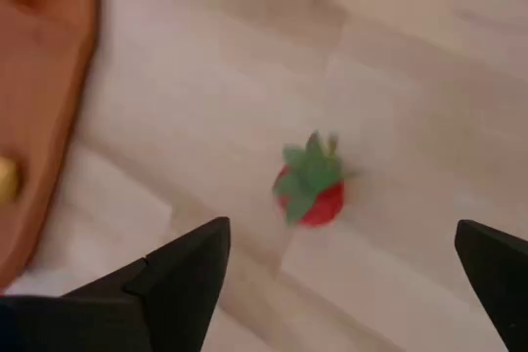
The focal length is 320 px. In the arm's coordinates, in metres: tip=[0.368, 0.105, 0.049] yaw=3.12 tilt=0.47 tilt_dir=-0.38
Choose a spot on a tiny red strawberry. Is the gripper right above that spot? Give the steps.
Tiny red strawberry: pixel (312, 186)
Going straight down, the gripper lands at: (376, 199)
Error right in the image ≈ -0.023 m
Error up in the image ≈ 0.009 m
Image right, in the arm's axes = (cos(yaw), sin(yaw)) = (cos(3.12), sin(3.12)) = (-1.000, 0.022)
Image up, in the arm's axes = (-sin(yaw), cos(yaw)) = (-0.022, -1.000)
Move = error right * image right + error up * image up = -0.023 * (-1.000, 0.022) + 0.009 * (-0.022, -1.000) = (0.023, -0.010) m
Goal = tip + move = (0.368, 0.105) + (0.023, -0.010) = (0.391, 0.095) m
Length of the move = sqrt(0.023^2 + (-0.010)^2) = 0.025 m
Lined up (within 0.02 m)? 0.025 >= 0.02, so no
